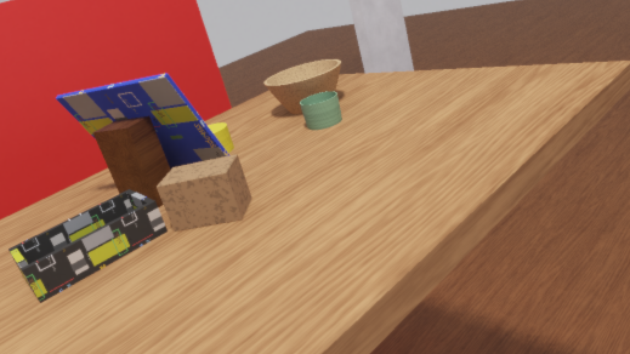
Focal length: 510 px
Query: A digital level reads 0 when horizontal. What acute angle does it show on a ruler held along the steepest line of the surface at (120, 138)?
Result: Roughly 90°.
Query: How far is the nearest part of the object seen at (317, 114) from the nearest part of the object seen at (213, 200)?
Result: Roughly 16.4 cm.
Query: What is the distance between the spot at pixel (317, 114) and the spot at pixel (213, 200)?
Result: Roughly 20.9 cm.
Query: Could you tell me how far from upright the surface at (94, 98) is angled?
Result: Roughly 23°.
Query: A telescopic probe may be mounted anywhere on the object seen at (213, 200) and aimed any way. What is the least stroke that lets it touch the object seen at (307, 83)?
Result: Roughly 21.5 cm.
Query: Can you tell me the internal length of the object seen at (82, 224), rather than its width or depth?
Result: Roughly 10.4 cm.
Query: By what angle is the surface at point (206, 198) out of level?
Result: Roughly 90°.
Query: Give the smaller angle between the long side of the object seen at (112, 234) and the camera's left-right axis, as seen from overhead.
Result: Roughly 42°.
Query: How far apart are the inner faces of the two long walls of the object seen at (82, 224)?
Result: Roughly 5.2 cm.
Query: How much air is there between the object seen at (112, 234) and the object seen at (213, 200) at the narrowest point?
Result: Roughly 0.8 cm.
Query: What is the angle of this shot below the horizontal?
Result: Roughly 23°.
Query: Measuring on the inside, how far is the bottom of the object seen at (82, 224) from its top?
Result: Roughly 2.6 cm.
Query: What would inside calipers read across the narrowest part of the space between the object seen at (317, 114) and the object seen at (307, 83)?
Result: Roughly 2.1 cm.
